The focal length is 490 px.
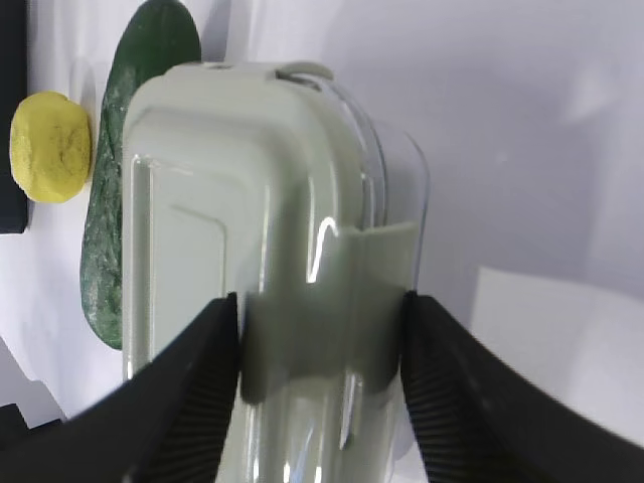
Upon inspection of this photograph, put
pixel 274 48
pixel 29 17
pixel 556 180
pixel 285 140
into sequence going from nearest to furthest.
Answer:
pixel 285 140, pixel 556 180, pixel 274 48, pixel 29 17

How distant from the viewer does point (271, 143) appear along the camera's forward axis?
10.0 cm

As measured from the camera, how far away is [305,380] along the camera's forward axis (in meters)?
0.105

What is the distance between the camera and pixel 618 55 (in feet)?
0.368

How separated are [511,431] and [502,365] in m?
0.020

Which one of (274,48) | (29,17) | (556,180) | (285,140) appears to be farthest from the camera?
(29,17)

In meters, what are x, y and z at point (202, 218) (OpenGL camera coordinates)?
(-0.030, 0.001, -0.121)

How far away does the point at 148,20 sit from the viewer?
7.65 inches

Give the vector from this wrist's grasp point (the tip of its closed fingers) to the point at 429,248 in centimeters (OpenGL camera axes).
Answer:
(3.3, 1.8, -3.0)

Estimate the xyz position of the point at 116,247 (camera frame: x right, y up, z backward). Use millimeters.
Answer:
(-96, -11, -229)

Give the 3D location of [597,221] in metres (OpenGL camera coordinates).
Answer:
(0.065, 0.000, -0.118)

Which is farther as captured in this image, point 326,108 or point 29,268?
point 29,268

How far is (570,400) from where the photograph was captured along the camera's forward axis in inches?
5.00

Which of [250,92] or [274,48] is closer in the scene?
[250,92]

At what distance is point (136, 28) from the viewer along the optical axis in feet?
0.645

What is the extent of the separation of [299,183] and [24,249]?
0.453 m

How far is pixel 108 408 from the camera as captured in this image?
0.074 m

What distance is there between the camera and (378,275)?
0.335 ft

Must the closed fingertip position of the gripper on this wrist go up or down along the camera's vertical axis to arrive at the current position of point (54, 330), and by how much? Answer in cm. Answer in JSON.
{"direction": "down", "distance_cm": 6.6}

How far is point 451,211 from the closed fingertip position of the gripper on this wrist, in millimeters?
53

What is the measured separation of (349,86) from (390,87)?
1.7 centimetres

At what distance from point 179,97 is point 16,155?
23.4cm

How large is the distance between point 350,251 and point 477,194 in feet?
0.190

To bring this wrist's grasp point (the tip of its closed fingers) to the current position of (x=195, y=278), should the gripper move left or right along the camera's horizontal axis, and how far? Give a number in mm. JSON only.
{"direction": "left", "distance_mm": 32}

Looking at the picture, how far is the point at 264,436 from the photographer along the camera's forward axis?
11.2 cm

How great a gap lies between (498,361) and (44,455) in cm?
7.0

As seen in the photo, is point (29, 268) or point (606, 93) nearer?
point (606, 93)
